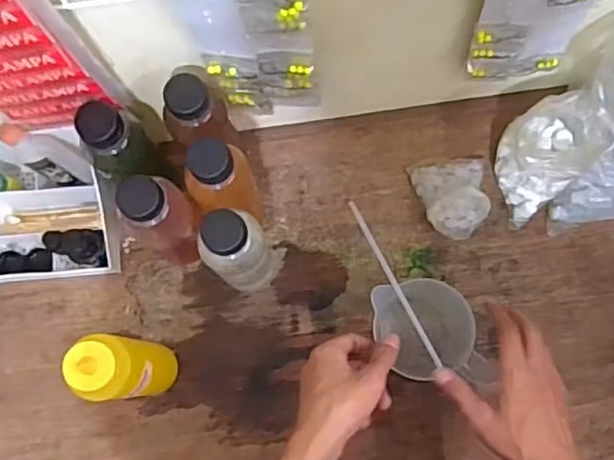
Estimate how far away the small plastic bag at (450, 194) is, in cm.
73.7
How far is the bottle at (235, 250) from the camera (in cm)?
63.2
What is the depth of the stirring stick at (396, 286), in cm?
63.4
